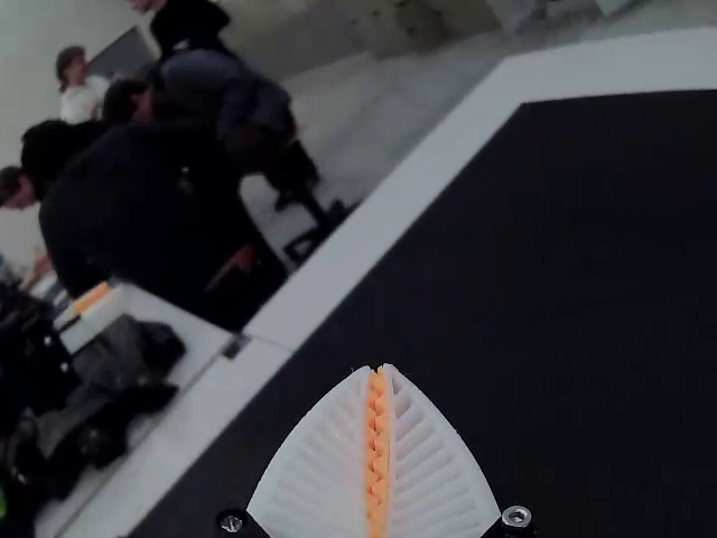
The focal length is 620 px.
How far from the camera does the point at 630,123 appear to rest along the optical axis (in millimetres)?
714

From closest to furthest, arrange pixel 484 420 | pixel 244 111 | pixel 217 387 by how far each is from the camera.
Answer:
pixel 484 420 < pixel 217 387 < pixel 244 111

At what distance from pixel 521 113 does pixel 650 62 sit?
241 millimetres

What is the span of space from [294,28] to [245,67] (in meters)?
4.049

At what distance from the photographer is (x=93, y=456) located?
2.837 feet

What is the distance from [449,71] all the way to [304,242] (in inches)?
72.63

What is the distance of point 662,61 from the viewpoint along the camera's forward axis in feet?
2.621

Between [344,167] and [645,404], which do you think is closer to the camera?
[645,404]

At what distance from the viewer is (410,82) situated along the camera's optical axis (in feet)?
14.183

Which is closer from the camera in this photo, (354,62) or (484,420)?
(484,420)

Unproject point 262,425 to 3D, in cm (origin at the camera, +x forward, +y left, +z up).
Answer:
(68.8, 11.9, -16.6)

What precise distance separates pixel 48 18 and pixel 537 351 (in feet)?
21.992

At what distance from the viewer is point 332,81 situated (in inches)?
224.21

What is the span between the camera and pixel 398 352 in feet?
2.128

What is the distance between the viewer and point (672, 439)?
372 millimetres

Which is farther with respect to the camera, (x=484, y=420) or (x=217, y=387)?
(x=217, y=387)

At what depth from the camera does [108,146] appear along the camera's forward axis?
5.587ft

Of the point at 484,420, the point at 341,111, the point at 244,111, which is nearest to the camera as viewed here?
the point at 484,420

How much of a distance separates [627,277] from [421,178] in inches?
19.33

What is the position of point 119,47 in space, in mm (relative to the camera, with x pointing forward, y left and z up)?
(6116, 2844, 2676)

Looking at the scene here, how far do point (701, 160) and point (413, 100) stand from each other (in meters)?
3.532

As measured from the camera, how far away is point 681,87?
0.711 metres

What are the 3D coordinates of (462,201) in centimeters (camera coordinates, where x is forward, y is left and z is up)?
(81.8, -12.8, 10.6)
